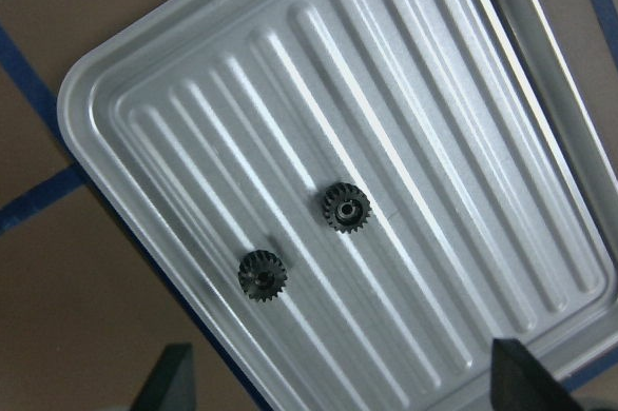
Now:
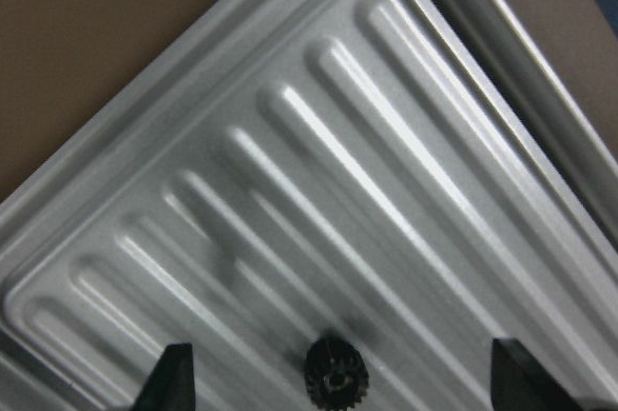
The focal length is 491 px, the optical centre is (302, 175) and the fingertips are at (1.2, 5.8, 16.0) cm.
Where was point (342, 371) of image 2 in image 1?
[351, 202]
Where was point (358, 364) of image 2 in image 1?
[364, 198]
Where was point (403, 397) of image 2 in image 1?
[390, 241]
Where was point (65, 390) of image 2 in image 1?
[145, 182]
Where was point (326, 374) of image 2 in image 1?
[340, 202]
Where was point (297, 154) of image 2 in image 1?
[348, 33]
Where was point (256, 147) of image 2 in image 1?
[321, 20]
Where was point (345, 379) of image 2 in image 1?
[353, 209]
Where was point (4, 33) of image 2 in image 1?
out of view
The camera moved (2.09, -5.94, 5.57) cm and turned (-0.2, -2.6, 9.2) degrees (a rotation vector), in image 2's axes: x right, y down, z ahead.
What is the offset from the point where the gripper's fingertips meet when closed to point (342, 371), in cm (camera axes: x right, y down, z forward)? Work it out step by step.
Same point in image 1: (351, 202)
Lens distortion: small
Without the rotation = (351, 202) rotated by (0.2, 2.6, -9.2) degrees = (377, 190)
Shift in y = 190 - 371 = -181 px
Pixels from centre = 190 - 175 = 15 px
Depth = (focal length * move down - pixels from centre * move ahead) / shift = (491 * (-5.94) - 15 * 5.57) / (-181) = (-2916.54 - 83.55) / (-181) = -3000.09 / (-181) = 16.6 cm
Right of the camera = (x - centre x) * depth / focal length = (342 - 302) * 16.6 / 491 = 1.4 cm
Down from the camera = (y - centre y) * depth / focal length = (371 - 175) * 16.6 / 491 = 6.6 cm
From the fingertips = (right, down, depth) - fingertips = (1.4, 6.6, 16.6) - (1.2, 5.8, 16.0) = (0.2, 0.8, 0.6) cm
Between the fingers? yes
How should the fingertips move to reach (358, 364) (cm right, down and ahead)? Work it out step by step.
Same point in image 1: (364, 198)
Lens distortion: small
Without the rotation = (364, 198) rotated by (0.2, 2.6, -9.2) degrees = (389, 184)
Shift in y = 184 - 364 = -180 px
Pixels from centre = 184 - 175 = 9 px
Depth = (focal length * move down - pixels from centre * move ahead) / shift = (491 * (-5.94) - 9 * 5.57) / (-180) = (-2916.54 - 50.13) / (-180) = -2966.67 / (-180) = 16.5 cm
Right of the camera = (x - centre x) * depth / focal length = (358 - 302) * 16.5 / 491 = 1.9 cm
Down from the camera = (y - centre y) * depth / focal length = (364 - 175) * 16.5 / 491 = 6.4 cm
From the fingertips = (right, down, depth) - fingertips = (1.9, 6.4, 16.5) - (1.2, 5.8, 16.0) = (0.7, 0.6, 0.5) cm
Between the fingers? yes
